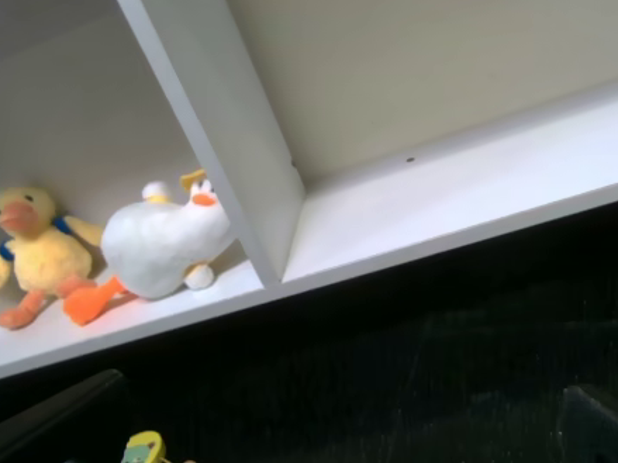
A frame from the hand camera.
**Question:** depth of the spot at (445,194)
No need to be exact. Reply in plain English.
**Answer:** Relative to the camera, the spot at (445,194) sits at a depth of 34 centimetres.

**Question:** camera to the spot at (601,86) distance pls
No need to be exact. Reply in plain English.
**Answer:** Relative to the camera, the spot at (601,86) sits at a depth of 42 centimetres.

**Question:** depth from camera for the spot at (203,89)
No need to be exact. Reply in plain English.
**Answer:** The camera depth at the spot at (203,89) is 30 centimetres.

**Question:** How distant is the spot at (508,266) from the spot at (203,89)? No need to be exact. Reply in plain English.
**Answer:** The spot at (203,89) and the spot at (508,266) sit about 27 centimetres from each other.

**Question:** I need to know which of the spot at (59,100) and the spot at (179,460) is farther from the camera. Reply in plain English.
**Answer:** Measured from the camera, the farther of the spot at (59,100) and the spot at (179,460) is the spot at (59,100).

